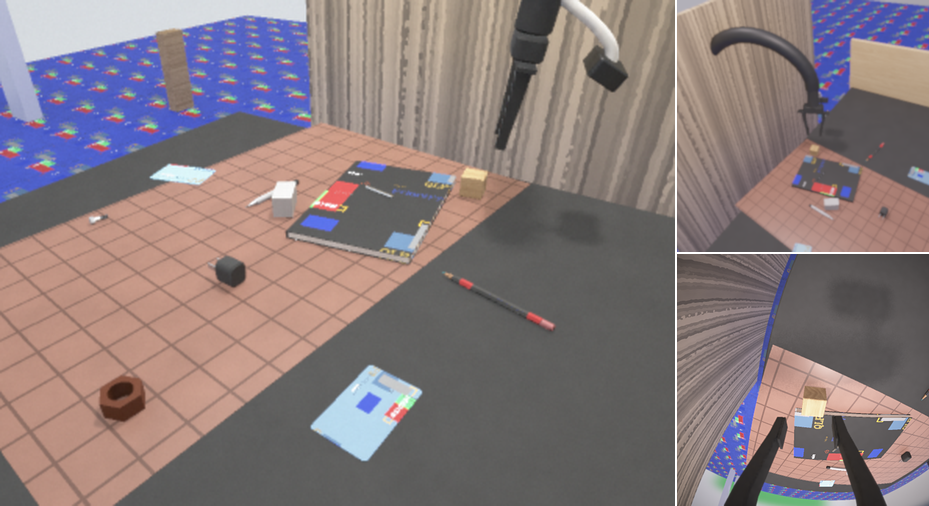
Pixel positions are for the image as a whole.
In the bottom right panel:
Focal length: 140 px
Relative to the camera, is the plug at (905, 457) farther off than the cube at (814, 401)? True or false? true
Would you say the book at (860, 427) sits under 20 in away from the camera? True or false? true
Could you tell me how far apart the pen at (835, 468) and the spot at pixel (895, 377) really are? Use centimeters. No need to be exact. around 30 cm
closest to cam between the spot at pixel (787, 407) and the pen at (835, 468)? the spot at pixel (787, 407)
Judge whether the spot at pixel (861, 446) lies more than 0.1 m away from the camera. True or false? true
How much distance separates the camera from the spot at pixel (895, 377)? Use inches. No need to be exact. around 7 in
